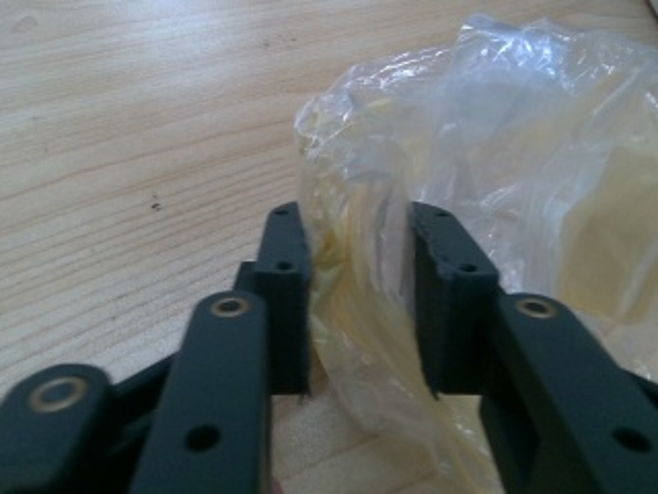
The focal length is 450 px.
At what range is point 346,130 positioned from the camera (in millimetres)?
134

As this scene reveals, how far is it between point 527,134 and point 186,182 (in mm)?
109

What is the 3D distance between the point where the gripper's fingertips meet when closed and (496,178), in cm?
5.4

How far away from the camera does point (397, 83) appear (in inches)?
6.16

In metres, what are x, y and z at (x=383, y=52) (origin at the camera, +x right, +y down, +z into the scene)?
(0.021, -0.075, 0.172)

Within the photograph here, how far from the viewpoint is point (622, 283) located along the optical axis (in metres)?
0.125

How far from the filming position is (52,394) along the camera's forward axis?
57mm

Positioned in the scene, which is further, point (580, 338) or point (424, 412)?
point (424, 412)

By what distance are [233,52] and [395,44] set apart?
0.064m

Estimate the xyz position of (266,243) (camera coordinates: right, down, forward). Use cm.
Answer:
(-1.2, -0.1, 8.8)

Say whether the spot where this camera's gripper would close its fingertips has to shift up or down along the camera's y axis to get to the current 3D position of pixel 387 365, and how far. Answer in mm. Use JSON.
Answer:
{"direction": "down", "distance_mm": 20}

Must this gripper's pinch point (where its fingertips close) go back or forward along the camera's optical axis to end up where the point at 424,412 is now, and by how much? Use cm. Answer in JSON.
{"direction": "back", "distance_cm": 1.8}

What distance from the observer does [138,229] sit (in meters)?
0.123

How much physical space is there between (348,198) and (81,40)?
11.9 cm

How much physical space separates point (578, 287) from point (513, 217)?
1.04 inches

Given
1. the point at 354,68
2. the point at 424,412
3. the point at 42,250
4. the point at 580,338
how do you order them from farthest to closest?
1. the point at 354,68
2. the point at 42,250
3. the point at 424,412
4. the point at 580,338

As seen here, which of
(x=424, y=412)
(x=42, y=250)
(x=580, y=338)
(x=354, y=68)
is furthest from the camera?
(x=354, y=68)

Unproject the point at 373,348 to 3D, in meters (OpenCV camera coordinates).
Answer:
(0.010, 0.023, 0.099)

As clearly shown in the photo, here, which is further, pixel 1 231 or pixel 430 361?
pixel 1 231

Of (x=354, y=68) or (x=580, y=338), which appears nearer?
(x=580, y=338)

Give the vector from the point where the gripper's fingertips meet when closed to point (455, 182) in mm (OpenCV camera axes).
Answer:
(27, -25, 18)

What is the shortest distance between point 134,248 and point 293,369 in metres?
0.065

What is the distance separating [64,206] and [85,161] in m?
0.016

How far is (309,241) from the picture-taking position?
99mm

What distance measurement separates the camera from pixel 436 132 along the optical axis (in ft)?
0.458

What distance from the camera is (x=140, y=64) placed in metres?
0.151

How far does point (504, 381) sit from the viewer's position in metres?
0.071
